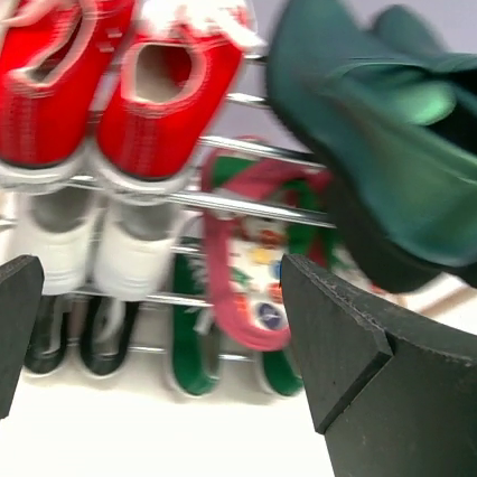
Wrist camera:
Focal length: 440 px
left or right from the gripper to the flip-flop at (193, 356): right
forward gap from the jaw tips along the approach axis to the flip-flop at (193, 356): 11 cm
